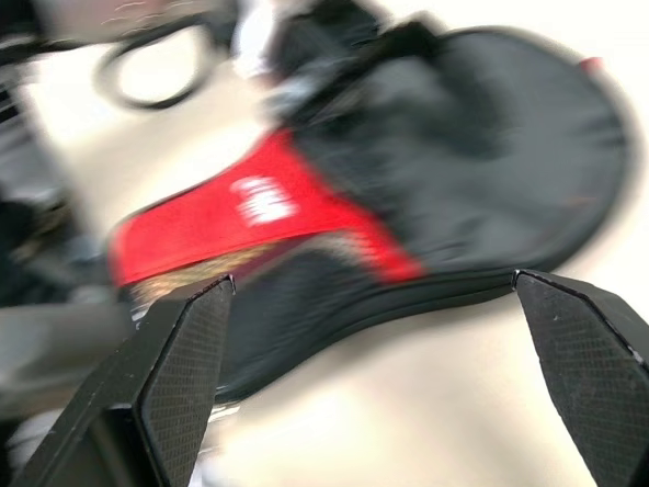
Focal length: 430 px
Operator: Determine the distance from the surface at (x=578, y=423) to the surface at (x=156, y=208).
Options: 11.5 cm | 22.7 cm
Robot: 22.7 cm
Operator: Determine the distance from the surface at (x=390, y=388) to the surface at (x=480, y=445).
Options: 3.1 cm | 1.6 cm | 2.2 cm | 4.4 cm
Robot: 4.4 cm
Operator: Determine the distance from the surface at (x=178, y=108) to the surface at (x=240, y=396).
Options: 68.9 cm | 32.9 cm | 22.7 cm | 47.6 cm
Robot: 22.7 cm
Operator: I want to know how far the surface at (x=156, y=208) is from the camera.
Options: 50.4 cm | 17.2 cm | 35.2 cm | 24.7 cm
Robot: 24.7 cm
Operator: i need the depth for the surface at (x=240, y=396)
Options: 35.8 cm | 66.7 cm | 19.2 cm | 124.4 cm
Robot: 19.2 cm
